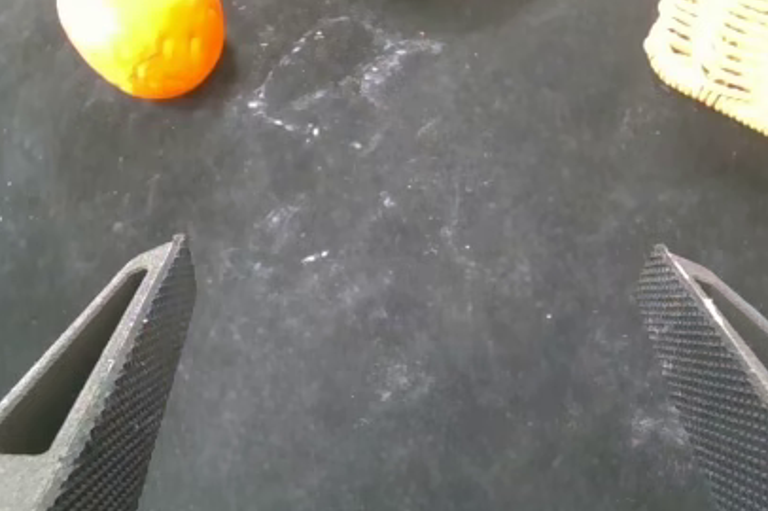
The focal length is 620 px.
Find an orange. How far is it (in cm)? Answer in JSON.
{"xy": [140, 12], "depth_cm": 27.2}
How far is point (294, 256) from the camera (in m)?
0.251
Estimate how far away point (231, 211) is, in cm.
27.3
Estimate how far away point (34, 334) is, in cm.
27.7
